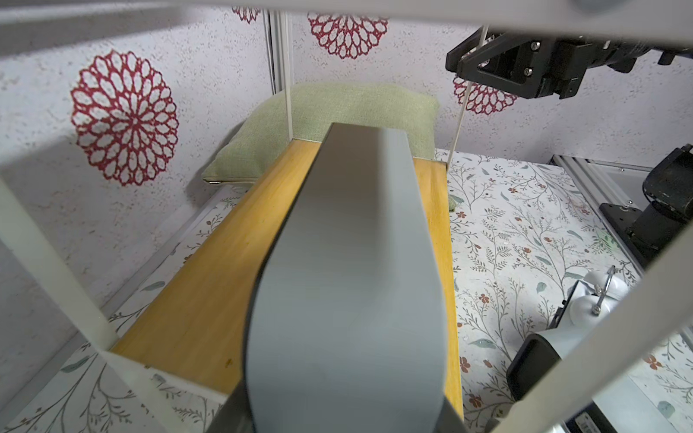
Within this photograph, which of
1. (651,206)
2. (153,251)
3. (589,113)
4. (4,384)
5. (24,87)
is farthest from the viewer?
(589,113)

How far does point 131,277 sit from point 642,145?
1.10 metres

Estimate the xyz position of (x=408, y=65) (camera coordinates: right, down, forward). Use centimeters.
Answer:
(15.4, -35.8, 73.0)

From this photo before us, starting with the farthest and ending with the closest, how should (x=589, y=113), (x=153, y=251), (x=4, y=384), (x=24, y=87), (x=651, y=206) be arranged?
(x=589, y=113), (x=651, y=206), (x=153, y=251), (x=4, y=384), (x=24, y=87)

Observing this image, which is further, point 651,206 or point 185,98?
point 651,206

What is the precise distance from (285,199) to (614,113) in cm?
84.0

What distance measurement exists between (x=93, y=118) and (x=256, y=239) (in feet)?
0.90

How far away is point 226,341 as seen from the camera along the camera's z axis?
0.17 m

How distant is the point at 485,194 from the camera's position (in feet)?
1.91

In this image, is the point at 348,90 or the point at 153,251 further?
the point at 348,90

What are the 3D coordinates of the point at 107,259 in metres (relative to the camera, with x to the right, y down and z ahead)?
(-0.313, 0.053, 0.374)

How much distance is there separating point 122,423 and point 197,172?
35.0 cm

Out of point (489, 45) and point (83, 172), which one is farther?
point (83, 172)

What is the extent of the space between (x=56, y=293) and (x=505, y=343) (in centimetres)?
40.6

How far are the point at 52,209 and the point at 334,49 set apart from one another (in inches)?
26.09

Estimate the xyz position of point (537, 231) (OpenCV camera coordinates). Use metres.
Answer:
(0.332, 0.024, 0.512)

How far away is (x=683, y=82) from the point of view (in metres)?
0.63

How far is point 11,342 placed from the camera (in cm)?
29.0

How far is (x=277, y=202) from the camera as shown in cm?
25.9

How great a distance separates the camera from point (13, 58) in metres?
0.25

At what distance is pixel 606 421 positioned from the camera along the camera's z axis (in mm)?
212

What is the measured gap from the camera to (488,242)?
48.1cm

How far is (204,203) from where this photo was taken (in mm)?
524
